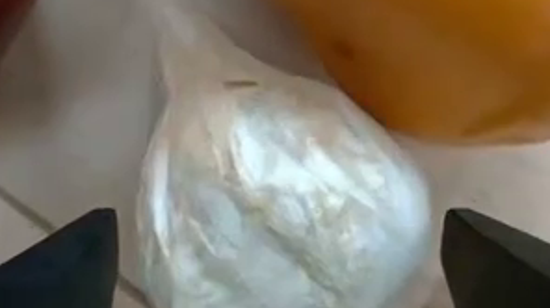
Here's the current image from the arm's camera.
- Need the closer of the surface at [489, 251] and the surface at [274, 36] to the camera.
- the surface at [489, 251]
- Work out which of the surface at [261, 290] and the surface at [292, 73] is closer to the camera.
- the surface at [261, 290]
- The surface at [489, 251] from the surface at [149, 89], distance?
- 6.8 cm
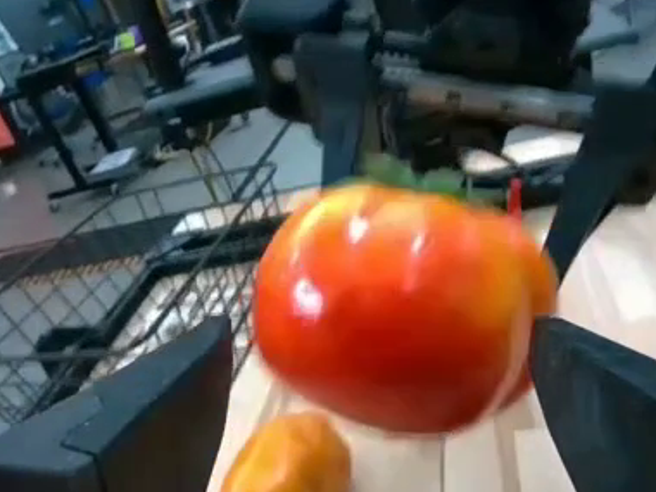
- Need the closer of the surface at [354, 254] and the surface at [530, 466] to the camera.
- the surface at [354, 254]
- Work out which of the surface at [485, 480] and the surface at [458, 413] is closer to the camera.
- the surface at [458, 413]
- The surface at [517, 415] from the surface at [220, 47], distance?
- 97.6 cm
